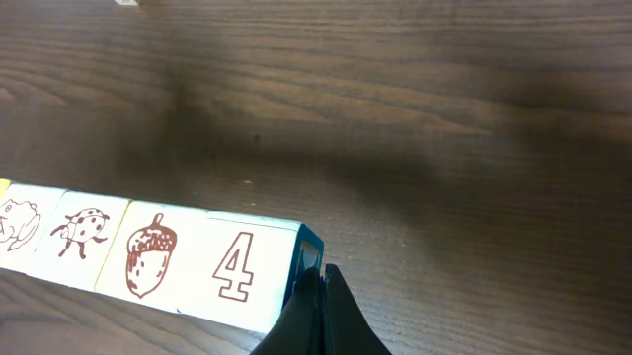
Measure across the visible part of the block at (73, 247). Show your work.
Physical span: about 3.0 cm
Opposite edges: (59, 282), (95, 196)
Apparent span = sqrt((95 - 59)^2 + (282 - 196)^2) = 93 px
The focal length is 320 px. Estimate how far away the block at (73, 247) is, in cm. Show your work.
Distance = focal length * physical span / apparent span = 320 * 3.0 / 93 = 10.3 cm
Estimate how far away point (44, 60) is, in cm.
33.8
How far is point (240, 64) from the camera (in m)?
0.269
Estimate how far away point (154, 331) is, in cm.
22.6
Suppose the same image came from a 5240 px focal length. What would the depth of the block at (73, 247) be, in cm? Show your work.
Distance = focal length * physical span / apparent span = 5240 * 3.0 / 93 = 169.0 cm
